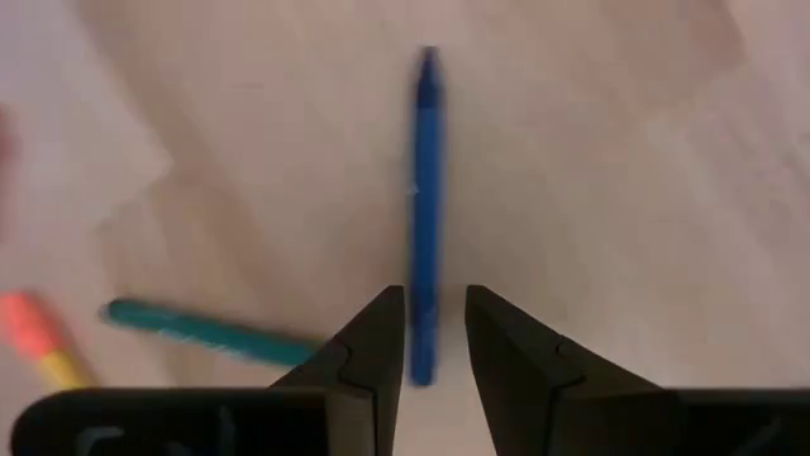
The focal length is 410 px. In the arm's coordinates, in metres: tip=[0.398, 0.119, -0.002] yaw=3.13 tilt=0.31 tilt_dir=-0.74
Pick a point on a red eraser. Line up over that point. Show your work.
Red eraser: at (29, 323)
Where the gripper would land: (441, 300)
Error right in the image ≈ -0.143 m
Error up in the image ≈ -0.019 m
Image right, in the arm's axes = (cos(yaw), sin(yaw)) = (cos(3.13), sin(3.13)) = (-1.000, 0.012)
Image up, in the arm's axes = (-sin(yaw), cos(yaw)) = (-0.012, -1.000)
Move = error right × image right + error up × image up = -0.143 × (-1.000, 0.012) + (-0.019) × (-0.012, -1.000) = (0.143, 0.017) m
Target = tip + move = (0.398, 0.119) + (0.143, 0.017) = (0.541, 0.136) m
Distance to move = √(0.143² + 0.017²) = 0.144 m
Lined up before the move (within 0.02 m)? 0.144 ≥ 0.02, so no
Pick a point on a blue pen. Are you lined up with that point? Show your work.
Blue pen: at (428, 138)
Where the gripper would land: (441, 300)
Error right in the image ≈ -0.004 m
Error up in the image ≈ 0.042 m
Image right, in the arm's axes = (cos(yaw), sin(yaw)) = (cos(3.13), sin(3.13)) = (-1.000, 0.012)
Image up, in the arm's axes = (-sin(yaw), cos(yaw)) = (-0.012, -1.000)
Move = error right × image right + error up × image up = -0.004 × (-1.000, 0.012) + 0.042 × (-0.012, -1.000) = (0.003, -0.042) m
Target = tip + move = (0.398, 0.119) + (0.003, -0.042) = (0.401, 0.077) m
Distance to move = √(0.003² + (-0.042)²) = 0.042 m
Lined up (within 0.02 m)? 0.042 ≥ 0.02, so no
